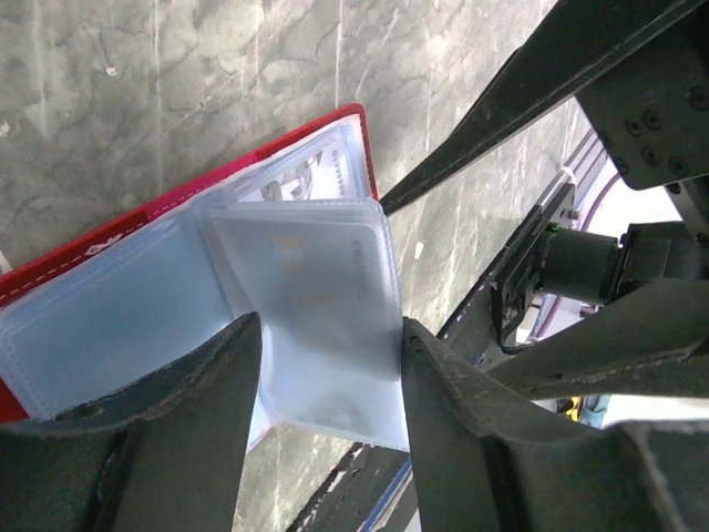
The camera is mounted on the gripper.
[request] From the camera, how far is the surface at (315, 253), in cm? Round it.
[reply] 13
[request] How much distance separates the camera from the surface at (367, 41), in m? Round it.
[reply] 0.19
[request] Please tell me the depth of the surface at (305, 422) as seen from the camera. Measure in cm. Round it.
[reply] 17
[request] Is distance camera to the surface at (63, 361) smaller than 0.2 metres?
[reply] yes
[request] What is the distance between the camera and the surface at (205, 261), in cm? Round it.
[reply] 14
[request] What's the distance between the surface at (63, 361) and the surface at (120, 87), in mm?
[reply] 69
